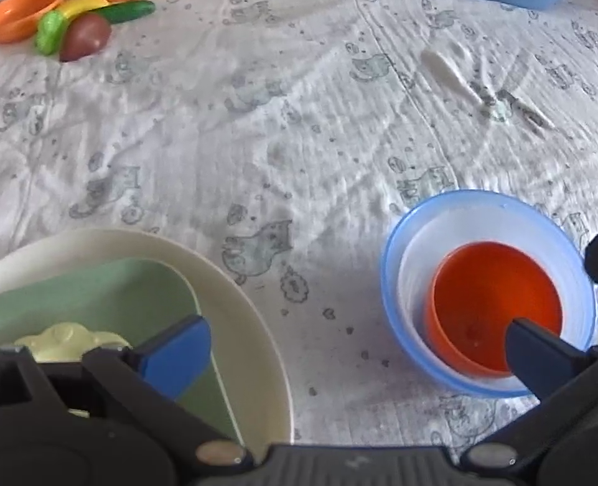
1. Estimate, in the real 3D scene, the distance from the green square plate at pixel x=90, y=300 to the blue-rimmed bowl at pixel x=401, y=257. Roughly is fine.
Around 149 mm.
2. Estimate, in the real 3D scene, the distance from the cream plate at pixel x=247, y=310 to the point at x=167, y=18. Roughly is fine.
Around 304 mm.
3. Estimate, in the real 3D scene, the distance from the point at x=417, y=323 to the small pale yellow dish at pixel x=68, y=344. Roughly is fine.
Around 157 mm.
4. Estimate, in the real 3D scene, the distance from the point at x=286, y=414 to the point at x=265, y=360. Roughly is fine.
Around 25 mm.
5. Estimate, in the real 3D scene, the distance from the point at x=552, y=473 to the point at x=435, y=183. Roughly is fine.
Around 240 mm.
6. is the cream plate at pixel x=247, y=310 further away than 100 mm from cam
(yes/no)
yes
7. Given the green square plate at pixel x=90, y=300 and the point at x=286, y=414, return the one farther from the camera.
Probably the green square plate at pixel x=90, y=300.
